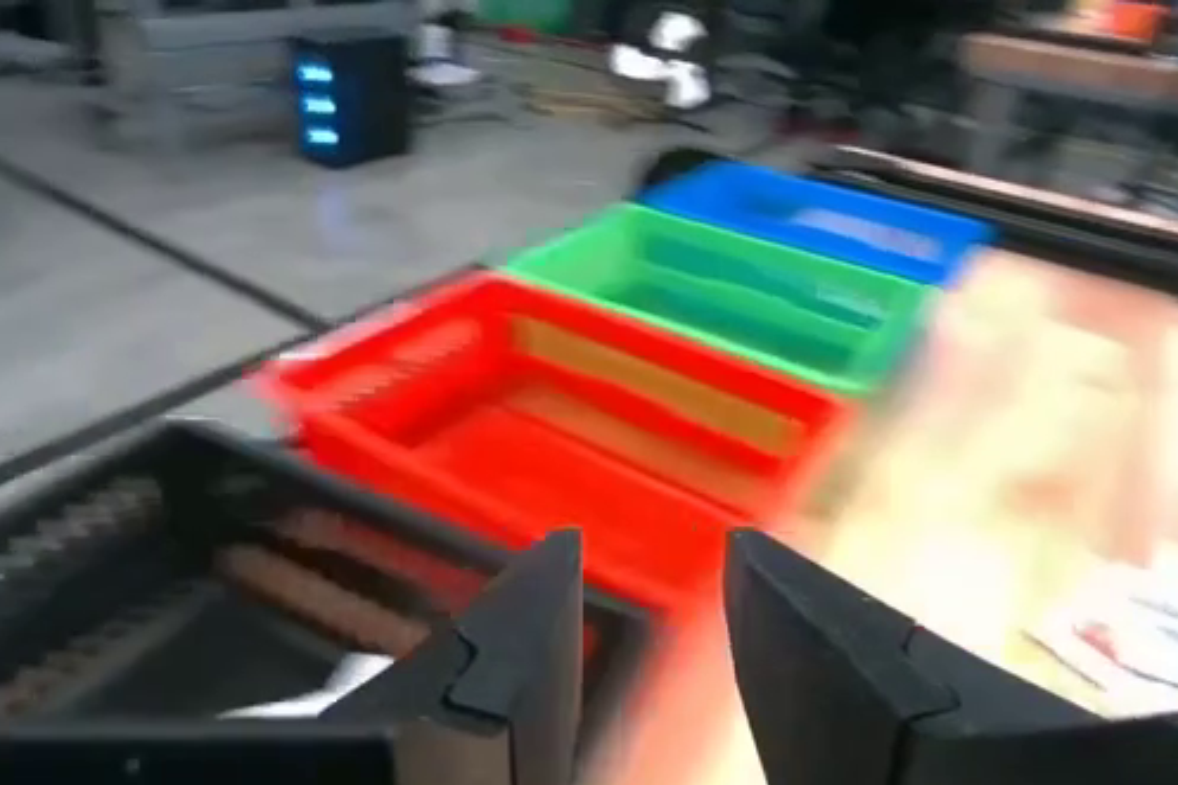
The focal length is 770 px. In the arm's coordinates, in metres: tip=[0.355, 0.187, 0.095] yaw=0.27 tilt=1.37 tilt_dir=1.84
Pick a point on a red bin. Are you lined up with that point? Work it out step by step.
Red bin: pixel (539, 413)
Where the gripper would land if lowered straight down: below the image
Offset right in the image: about -0.029 m
Offset up in the image: about 0.189 m
Image right, in the arm's axes = (cos(yaw), sin(yaw)) = (cos(0.27), sin(0.27)) = (0.964, 0.267)
Image up, in the arm's axes = (-sin(yaw), cos(yaw)) = (-0.267, 0.964)
Move = offset right * image right + offset up * image up = -0.029 * (0.964, 0.267) + 0.189 * (-0.267, 0.964) = (-0.078, 0.174) m
Goal = tip + move = (0.355, 0.187) + (-0.078, 0.174) = (0.277, 0.361) m
Distance to move = sqrt((-0.078)^2 + 0.174^2) = 0.191 m
Lined up (within 0.02 m)? 0.191 >= 0.02, so no
